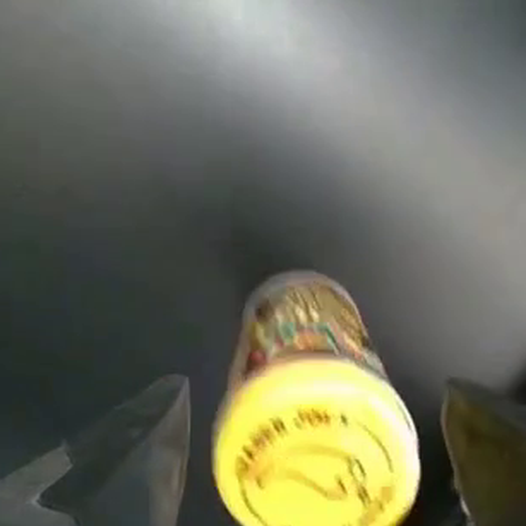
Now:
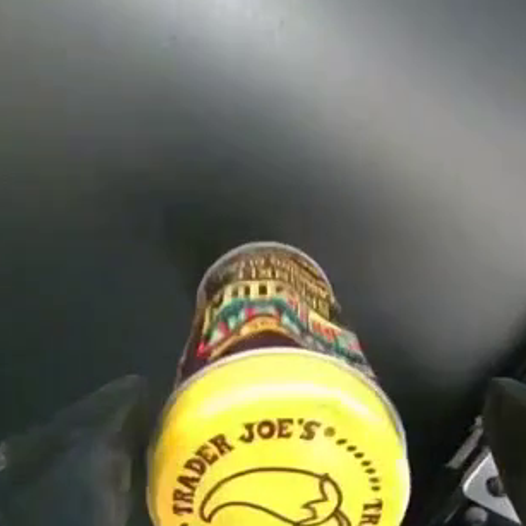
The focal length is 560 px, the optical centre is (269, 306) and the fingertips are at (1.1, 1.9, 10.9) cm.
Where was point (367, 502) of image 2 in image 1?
[384, 485]
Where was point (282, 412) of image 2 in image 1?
[323, 406]
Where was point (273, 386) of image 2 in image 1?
[317, 386]
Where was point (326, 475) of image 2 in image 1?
[355, 459]
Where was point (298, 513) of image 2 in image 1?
[332, 487]
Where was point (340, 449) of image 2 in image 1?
[365, 439]
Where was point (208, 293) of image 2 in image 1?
[260, 310]
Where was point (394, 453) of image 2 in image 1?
[407, 447]
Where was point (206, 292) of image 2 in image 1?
[258, 308]
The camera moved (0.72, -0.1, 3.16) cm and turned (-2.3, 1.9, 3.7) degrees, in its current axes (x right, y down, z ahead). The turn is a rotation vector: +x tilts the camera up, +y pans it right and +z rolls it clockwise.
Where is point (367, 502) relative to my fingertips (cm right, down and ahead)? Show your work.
Match in image 1: (384, 485)
Lens distortion: small
With the camera's turn undone = (384, 485) rotated by (2.3, -1.9, -3.7) degrees = (374, 452)
Shift in y = 452 − 502 = -50 px
Pixels from centre = 452 − 306 = 146 px
Depth = (focal length × move down − pixels from centre × move ahead) ÷ shift = (560 × (-0.1) − 146 × 3.16) ÷ (-50) = (-56 − 461.36) ÷ (-50) = -517.36 ÷ (-50) = 10.3 cm
Right of the camera = (x − centre x) × depth ÷ focal length = (367 − 269) × 10.3 ÷ 560 = 1.8 cm
Down from the camera = (y − centre y) × depth ÷ focal length = (502 − 306) × 10.3 ÷ 560 = 3.6 cm
Offset = (right, down, depth) − fingertips = (1.8, 3.6, 10.3) − (1.1, 1.9, 10.9) = (0.7, 1.7, -0.6) cm
Would the fingertips close on that exact spot? maybe
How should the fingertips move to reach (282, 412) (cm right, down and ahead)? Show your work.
Match in image 1: (323, 406)
Lens distortion: small
With the camera's turn undone = (323, 406) rotated by (2.3, -1.9, -3.7) degrees = (310, 380)
Shift in y = 380 − 412 = -32 px
Pixels from centre = 380 − 306 = 74 px
Depth = (focal length × move down − pixels from centre × move ahead) ÷ shift = (560 × (-0.1) − 74 × 3.16) ÷ (-32) = (-56 − 233.84) ÷ (-32) = -289.84 ÷ (-32) = 9.1 cm
Right of the camera = (x − centre x) × depth ÷ focal length = (282 − 269) × 9.1 ÷ 560 = 0.2 cm
Down from the camera = (y − centre y) × depth ÷ focal length = (412 − 306) × 9.1 ÷ 560 = 1.7 cm
Offset = (right, down, depth) − fingertips = (0.2, 1.7, 9.1) − (1.1, 1.9, 10.9) = (-0.9, -0.2, -1.8) cm
Would the fingertips close on that exact spot? yes
